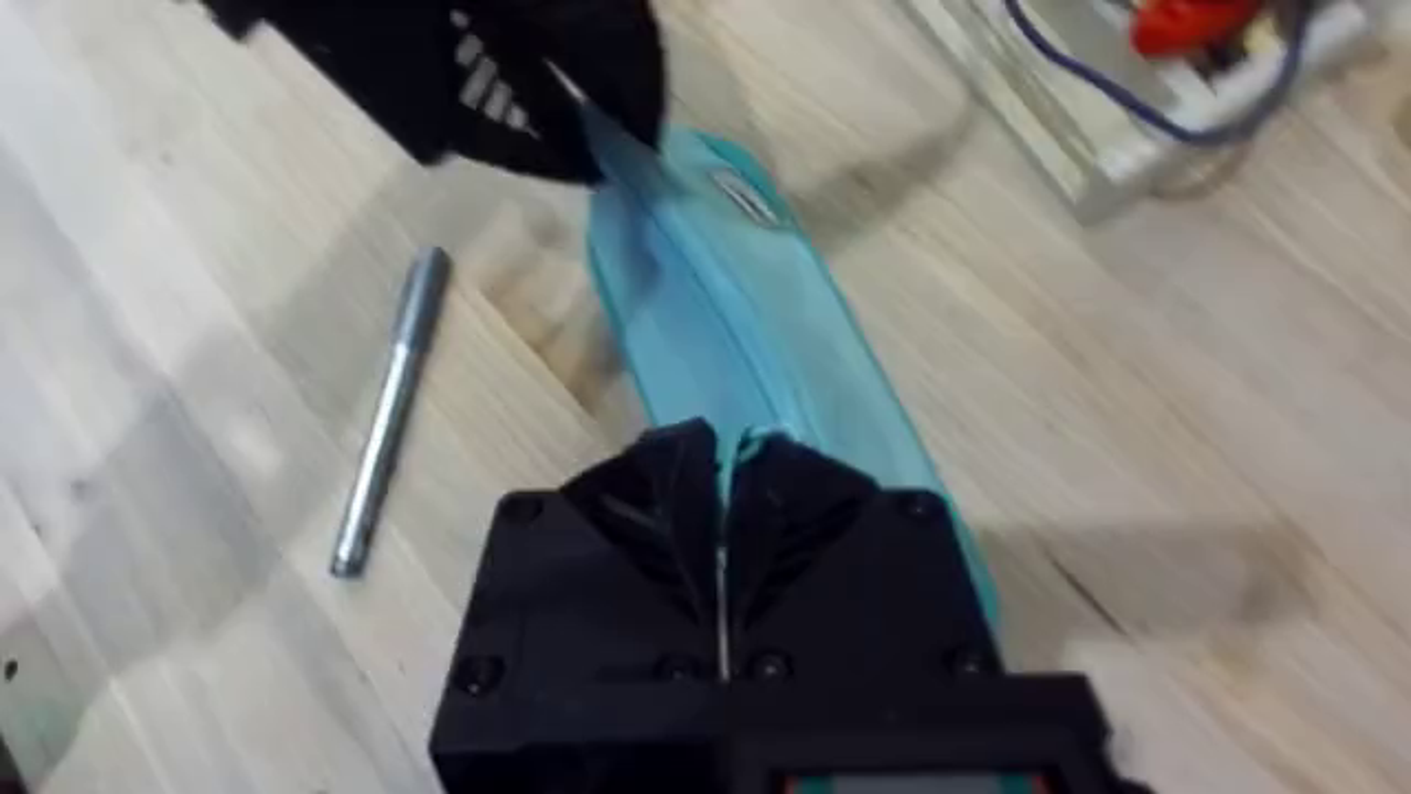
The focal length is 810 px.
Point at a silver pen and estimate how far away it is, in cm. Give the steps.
Position in the image: (428, 276)
Endpoints: (346, 577), (435, 247)
Size in pixels = √((435 − 346)² + (577 − 247)²) = 342 px
Physical size ≈ 14.2 cm
Distance from the camera = focal length × physical size ÷ size in pixels = 810 × 14.2 ÷ 342 = 33.6 cm
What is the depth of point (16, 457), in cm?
38.0
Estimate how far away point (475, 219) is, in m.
0.36
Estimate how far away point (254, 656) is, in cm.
33.6
